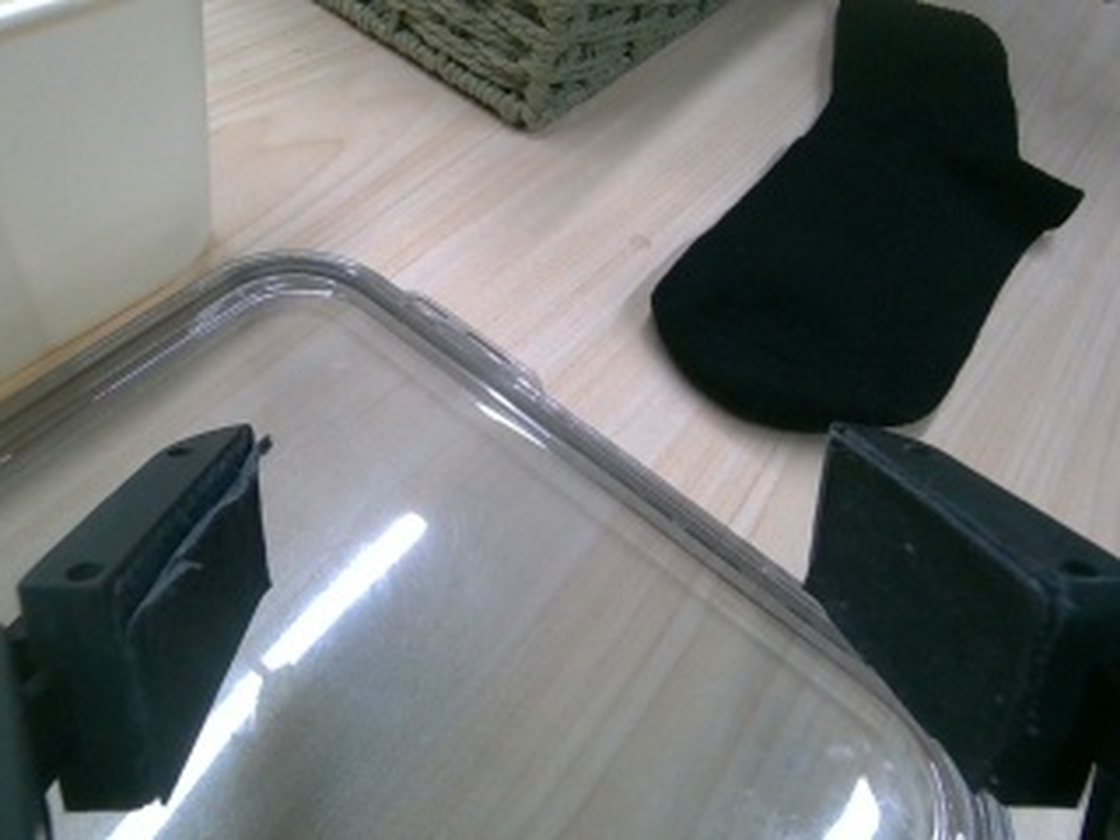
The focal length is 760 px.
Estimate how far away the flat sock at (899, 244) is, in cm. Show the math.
True size ≈ 7.7 cm
Opposite edges: (777, 166), (991, 304)
Size in the image = √((991 − 777)² + (304 − 166)²) = 255 px
Distance = focal length × true size ÷ size in the image = 760 × 7.7 ÷ 255 = 22.9 cm
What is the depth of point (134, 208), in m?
0.156
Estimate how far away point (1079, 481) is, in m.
0.200
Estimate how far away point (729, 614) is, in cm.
16.0
